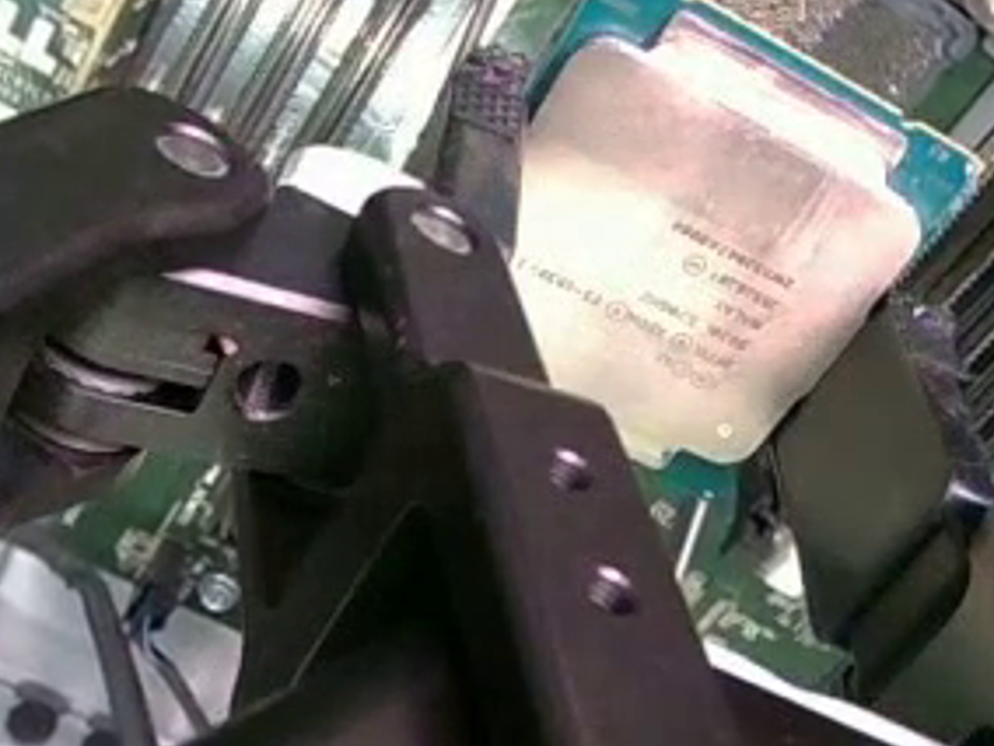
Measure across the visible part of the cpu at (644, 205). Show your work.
Physical size ~ 4.2 cm
Opposite edges: (523, 129), (852, 335)
Apparent size = sqrt((852 - 523)**2 + (335 - 129)**2) = 388 px
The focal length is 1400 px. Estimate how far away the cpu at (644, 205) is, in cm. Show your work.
Depth = focal length * physical size / apparent size = 1400 * 4.2 / 388 = 15.2 cm
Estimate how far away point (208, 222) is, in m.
0.10
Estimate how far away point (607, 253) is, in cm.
14.6
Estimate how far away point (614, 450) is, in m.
0.09
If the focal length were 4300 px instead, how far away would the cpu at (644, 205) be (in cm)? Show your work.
Depth = focal length * physical size / apparent size = 4300 * 4.2 / 388 = 46.5 cm
